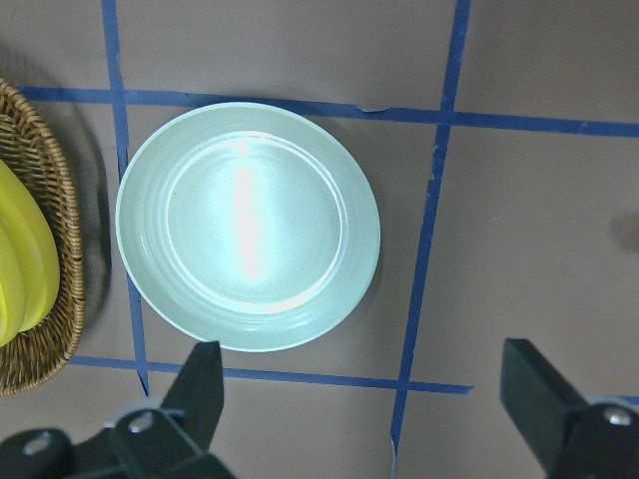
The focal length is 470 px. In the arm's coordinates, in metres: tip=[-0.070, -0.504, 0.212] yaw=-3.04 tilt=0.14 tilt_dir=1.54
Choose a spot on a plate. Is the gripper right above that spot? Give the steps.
Plate: at (247, 219)
Spot straight below the gripper: (353, 200)
Error right in the picture ≈ -0.082 m
Error up in the picture ≈ -0.017 m
Picture right, in the arm's axes = (cos(yaw), sin(yaw)) = (cos(-3.04), sin(-3.04)) = (-0.995, -0.101)
Picture up, in the arm's axes = (-sin(yaw), cos(yaw)) = (0.101, -0.995)
Move = error right · picture right + error up · picture up = -0.082 · (-0.995, -0.101) + (-0.017) · (0.101, -0.995) = (0.080, 0.025) m
Target = tip + move = (-0.070, -0.504) + (0.080, 0.025) = (0.010, -0.479) m
Length of the move = √(0.080² + 0.025²) = 0.084 m
Lined up (within 0.02 m)? 0.084 ≥ 0.02, so no
